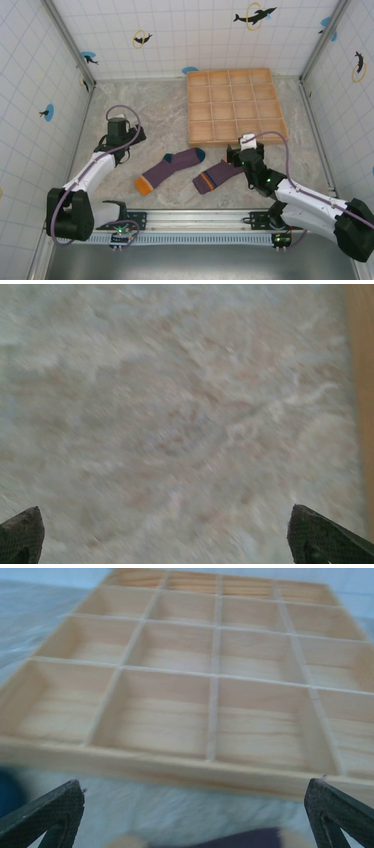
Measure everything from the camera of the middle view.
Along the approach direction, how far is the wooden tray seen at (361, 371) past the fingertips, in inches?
The along-axis distance from the fingertips to the wooden tray seen at (361, 371) works out to 9.4 in.

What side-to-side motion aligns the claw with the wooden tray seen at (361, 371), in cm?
For the fingers to line up with the wooden tray seen at (361, 371), the hand should shift 23.8 cm right.

